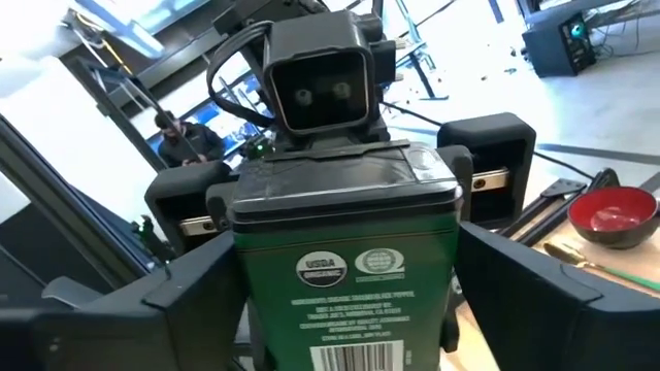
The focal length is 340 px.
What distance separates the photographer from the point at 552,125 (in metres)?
2.547

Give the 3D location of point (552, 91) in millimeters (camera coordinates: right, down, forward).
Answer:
(1997, -820, 2959)

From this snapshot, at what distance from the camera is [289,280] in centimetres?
8.8

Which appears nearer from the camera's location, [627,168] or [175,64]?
[627,168]

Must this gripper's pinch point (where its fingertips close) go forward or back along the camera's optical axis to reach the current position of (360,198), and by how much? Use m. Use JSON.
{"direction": "back", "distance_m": 0.028}

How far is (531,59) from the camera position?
3.286 metres

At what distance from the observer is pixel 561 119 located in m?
2.542

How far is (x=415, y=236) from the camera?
84mm

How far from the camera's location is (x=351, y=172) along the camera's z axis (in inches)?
3.54

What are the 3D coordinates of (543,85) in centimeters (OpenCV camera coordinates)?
(204.8, -93.1, 315.2)

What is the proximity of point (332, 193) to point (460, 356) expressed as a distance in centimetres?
57.0

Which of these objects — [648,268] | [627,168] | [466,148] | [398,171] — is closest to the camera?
[398,171]

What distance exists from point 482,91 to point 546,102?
1020 mm

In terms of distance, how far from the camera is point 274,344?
10.0cm

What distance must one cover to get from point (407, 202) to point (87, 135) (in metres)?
3.667

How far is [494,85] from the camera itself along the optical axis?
147.98 inches

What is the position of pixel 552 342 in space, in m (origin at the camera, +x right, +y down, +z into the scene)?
(0.045, 0.032, 0.066)

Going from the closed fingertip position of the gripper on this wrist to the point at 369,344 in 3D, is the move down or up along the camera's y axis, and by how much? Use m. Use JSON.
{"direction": "down", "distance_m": 0.030}

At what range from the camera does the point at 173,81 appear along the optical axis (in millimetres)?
3369

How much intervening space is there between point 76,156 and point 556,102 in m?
4.154

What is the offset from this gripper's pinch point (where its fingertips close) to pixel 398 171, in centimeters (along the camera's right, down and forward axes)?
(0.8, -2.2, -2.1)

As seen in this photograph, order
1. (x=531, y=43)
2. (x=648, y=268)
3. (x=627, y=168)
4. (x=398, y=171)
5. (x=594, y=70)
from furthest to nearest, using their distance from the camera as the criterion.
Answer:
1. (x=531, y=43)
2. (x=594, y=70)
3. (x=627, y=168)
4. (x=648, y=268)
5. (x=398, y=171)

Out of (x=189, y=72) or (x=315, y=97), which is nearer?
(x=315, y=97)

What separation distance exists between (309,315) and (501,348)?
0.050 m

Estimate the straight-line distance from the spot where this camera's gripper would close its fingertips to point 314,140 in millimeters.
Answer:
79

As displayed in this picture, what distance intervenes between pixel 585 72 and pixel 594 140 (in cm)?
118.4

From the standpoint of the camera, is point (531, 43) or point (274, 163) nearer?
point (274, 163)
